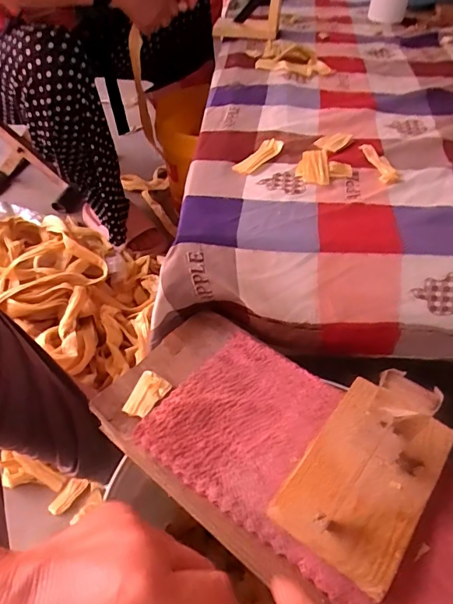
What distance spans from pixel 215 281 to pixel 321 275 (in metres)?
0.103

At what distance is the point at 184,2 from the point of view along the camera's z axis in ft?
2.833

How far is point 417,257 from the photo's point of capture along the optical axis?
1.364 ft

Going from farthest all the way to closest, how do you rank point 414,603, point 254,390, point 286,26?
1. point 286,26
2. point 254,390
3. point 414,603

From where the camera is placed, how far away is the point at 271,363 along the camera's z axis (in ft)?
1.416

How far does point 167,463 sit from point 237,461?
0.189 feet

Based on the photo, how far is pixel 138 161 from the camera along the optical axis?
1.424 m

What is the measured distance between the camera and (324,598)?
30.4 centimetres

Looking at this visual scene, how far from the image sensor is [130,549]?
20.4cm

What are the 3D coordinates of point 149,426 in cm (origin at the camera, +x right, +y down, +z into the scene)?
(-6.7, 10.7, 38.7)

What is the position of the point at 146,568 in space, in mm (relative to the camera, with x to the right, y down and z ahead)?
(-35, 117, 197)

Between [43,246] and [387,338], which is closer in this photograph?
[387,338]

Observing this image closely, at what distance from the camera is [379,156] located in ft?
1.725

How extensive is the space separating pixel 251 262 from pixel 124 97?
4.327ft

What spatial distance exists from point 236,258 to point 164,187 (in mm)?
838

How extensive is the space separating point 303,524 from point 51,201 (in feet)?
3.777

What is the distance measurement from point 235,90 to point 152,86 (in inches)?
22.99

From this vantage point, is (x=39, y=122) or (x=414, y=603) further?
(x=39, y=122)

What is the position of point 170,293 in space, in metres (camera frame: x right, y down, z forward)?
(-0.056, -0.008, 0.450)

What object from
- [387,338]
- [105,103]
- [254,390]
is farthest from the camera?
[105,103]

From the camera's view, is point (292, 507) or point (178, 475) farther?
point (178, 475)

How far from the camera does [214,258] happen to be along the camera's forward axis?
0.431 metres

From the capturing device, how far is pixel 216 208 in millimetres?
460
